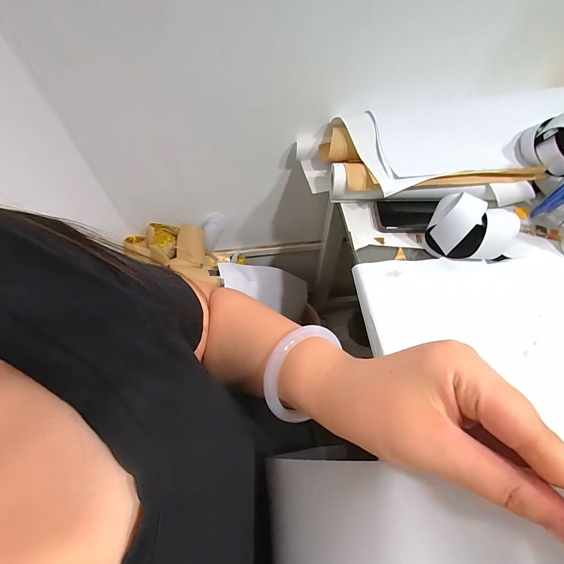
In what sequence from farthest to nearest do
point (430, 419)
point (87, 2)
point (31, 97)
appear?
point (31, 97)
point (87, 2)
point (430, 419)

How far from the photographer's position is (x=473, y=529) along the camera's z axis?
155 mm

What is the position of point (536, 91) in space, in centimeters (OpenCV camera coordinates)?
(51.6, -38.6, 60.4)

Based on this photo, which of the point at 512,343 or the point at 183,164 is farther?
the point at 183,164

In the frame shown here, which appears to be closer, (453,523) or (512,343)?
(453,523)

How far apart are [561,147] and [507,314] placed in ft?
1.075

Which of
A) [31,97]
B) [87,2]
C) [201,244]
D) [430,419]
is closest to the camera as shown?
[430,419]

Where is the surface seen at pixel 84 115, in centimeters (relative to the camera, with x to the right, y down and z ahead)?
(-31.2, -26.4, 47.2)

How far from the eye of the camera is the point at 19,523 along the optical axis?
0.132 meters

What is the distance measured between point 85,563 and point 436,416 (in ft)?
0.622

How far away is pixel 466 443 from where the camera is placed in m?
0.146

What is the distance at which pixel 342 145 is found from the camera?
0.598m

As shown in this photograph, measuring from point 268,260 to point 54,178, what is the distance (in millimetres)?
600

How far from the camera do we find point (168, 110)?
0.387 m

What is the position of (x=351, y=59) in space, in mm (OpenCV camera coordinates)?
(114, -366, 490)

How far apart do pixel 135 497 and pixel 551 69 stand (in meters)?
0.892

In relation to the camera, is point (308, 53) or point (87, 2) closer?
point (87, 2)

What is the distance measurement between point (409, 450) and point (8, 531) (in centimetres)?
18.9

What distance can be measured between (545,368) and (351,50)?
1.825 ft

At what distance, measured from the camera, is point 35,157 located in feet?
2.037

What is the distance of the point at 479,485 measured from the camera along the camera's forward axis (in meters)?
0.140

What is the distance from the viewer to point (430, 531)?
167 millimetres

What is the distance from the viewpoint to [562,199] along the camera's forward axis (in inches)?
21.33
